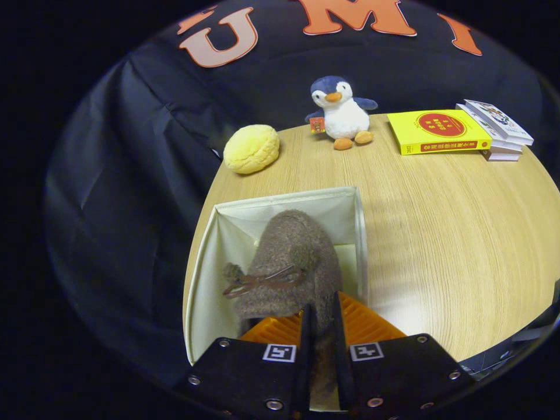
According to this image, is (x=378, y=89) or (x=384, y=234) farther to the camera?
(x=378, y=89)

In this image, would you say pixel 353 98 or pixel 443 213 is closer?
pixel 443 213

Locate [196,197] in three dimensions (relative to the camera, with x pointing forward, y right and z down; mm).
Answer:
(885, -418, -73)

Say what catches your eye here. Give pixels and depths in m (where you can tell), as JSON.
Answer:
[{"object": "brown fuzzy shoe", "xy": [292, 262]}, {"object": "plush penguin", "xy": [342, 114], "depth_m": 0.391}, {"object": "yellow round cushion", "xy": [251, 149], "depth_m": 0.465}, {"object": "table", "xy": [467, 233], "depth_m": 0.220}, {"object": "open storage box", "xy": [216, 245], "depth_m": 0.250}]

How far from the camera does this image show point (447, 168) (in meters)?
0.302

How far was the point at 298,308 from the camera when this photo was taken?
11.5cm

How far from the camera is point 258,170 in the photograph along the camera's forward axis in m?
0.530

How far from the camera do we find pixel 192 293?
193 millimetres

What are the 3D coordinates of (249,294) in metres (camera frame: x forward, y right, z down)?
(0.132, -0.026, 0.072)

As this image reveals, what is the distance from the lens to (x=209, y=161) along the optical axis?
90.2 cm

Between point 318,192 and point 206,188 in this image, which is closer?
point 318,192

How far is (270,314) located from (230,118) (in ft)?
2.899

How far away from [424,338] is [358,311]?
0.053m

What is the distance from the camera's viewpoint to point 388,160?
0.382 meters

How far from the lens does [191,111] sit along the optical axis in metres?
0.705

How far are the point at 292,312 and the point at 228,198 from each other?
0.467 meters

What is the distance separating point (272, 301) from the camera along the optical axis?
0.120 metres

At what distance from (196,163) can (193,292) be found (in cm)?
81.6
